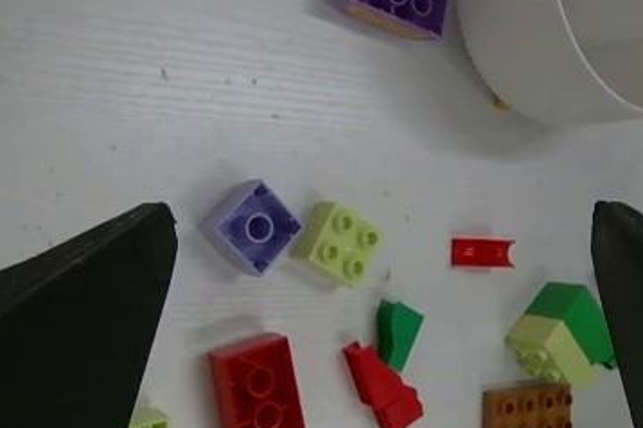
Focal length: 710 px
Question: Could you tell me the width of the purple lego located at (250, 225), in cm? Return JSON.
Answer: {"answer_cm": 3.5}

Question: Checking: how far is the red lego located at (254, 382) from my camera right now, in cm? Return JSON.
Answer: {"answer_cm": 31.4}

